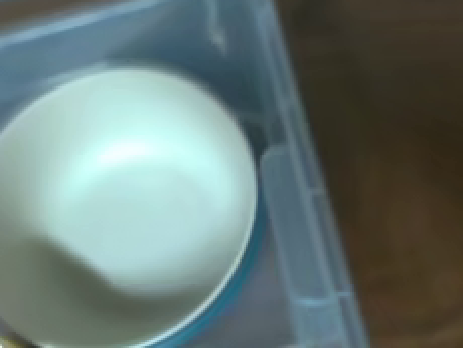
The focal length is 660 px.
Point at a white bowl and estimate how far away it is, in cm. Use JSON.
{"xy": [113, 192], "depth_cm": 40.6}
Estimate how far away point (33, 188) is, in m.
0.387
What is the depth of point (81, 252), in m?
0.410
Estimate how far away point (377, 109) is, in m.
0.466
